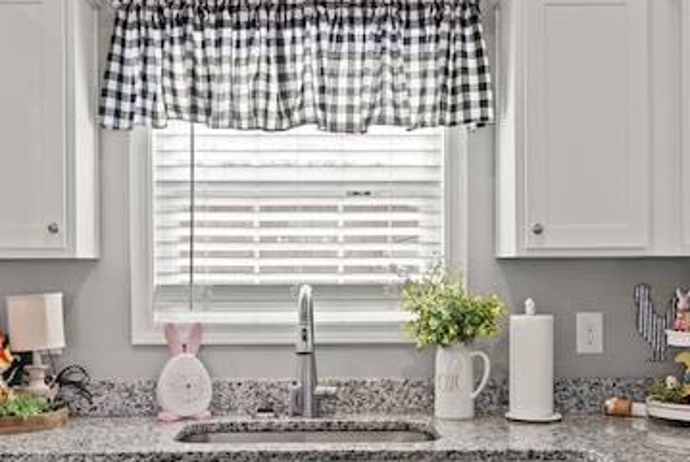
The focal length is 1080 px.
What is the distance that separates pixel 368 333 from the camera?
3.39 m

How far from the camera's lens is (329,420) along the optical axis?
3205 mm

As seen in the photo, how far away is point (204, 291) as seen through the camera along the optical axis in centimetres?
343

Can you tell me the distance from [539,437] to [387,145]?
1.09 metres

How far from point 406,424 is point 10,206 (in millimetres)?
1308

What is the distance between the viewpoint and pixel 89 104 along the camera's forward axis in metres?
3.26

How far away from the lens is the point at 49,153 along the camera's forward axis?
307 centimetres

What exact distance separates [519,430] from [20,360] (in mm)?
1531

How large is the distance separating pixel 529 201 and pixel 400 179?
1.69 ft

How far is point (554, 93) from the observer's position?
122 inches

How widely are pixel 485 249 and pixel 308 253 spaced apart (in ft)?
1.85

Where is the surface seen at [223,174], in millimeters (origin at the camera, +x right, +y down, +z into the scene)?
(-389, -182, 3459)

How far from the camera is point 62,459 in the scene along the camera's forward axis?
2688 mm

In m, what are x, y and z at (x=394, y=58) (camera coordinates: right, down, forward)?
(0.16, -0.53, 3.37)

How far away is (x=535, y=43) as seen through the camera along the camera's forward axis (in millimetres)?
3106

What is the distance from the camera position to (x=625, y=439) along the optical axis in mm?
2850

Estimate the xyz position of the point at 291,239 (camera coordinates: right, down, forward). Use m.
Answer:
(-0.17, 0.03, 3.46)

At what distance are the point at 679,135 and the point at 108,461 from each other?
71.2 inches
